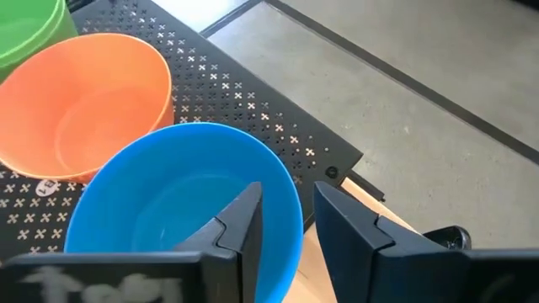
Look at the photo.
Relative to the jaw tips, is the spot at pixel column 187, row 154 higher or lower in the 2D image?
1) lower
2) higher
2) higher
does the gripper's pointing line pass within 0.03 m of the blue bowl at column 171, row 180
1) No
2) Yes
1) No
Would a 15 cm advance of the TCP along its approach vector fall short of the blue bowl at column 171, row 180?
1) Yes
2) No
2) No
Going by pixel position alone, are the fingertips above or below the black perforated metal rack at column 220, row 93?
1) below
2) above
1) below
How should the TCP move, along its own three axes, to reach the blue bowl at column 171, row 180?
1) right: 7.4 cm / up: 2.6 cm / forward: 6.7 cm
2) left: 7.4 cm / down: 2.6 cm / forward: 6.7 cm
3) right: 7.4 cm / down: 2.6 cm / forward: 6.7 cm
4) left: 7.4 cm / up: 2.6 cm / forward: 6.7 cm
2) left: 7.4 cm / down: 2.6 cm / forward: 6.7 cm
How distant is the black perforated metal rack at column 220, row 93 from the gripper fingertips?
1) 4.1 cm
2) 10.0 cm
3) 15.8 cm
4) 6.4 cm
3) 15.8 cm
